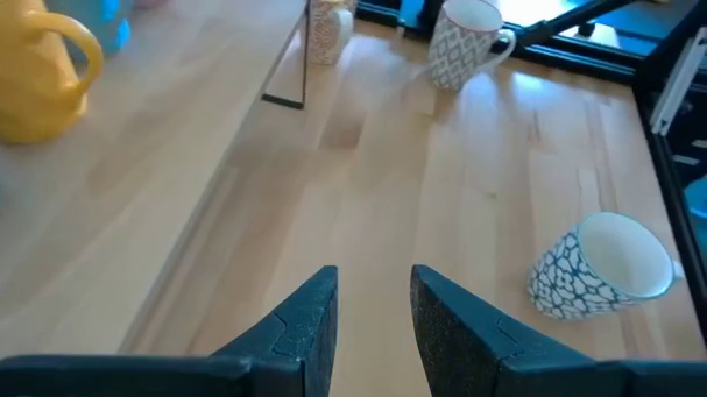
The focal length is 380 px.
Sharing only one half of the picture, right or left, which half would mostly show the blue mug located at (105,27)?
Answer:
left
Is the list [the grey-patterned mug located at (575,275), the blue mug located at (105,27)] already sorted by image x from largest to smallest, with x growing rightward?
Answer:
yes
